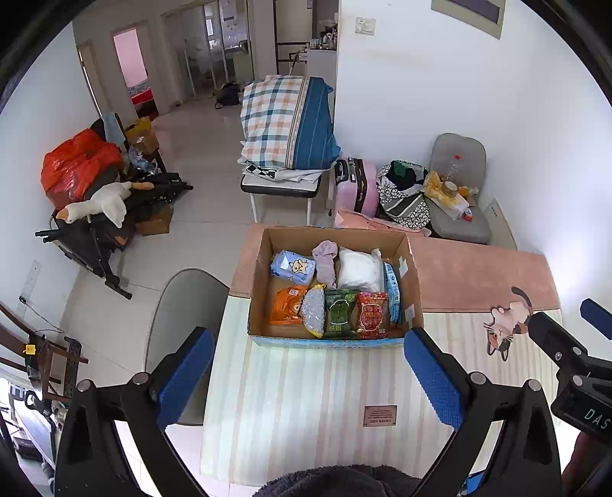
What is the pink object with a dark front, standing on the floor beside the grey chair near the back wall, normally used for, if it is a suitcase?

Carrying belongings when travelling

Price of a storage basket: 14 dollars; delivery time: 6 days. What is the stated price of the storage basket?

14 dollars

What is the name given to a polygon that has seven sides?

A polygon with seven sides is called a heptagon.

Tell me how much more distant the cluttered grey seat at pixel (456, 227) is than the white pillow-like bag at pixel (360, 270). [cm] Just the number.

53.8

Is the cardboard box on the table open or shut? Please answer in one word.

Open

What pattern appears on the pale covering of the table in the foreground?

The pale table covering has a striped pattern.

